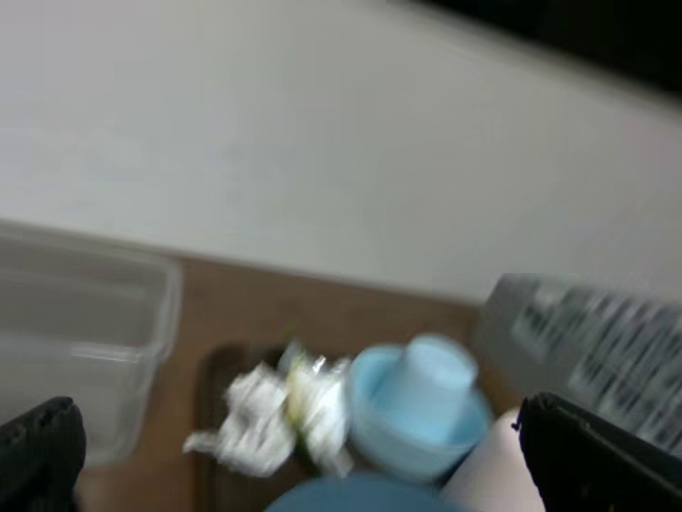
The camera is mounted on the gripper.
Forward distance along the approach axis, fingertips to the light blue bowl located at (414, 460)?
17.2 centimeters

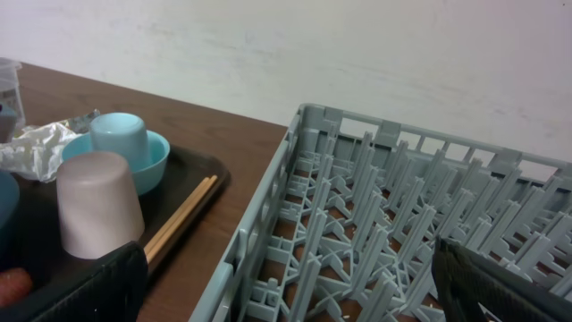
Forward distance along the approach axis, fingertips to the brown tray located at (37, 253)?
13.3 centimeters

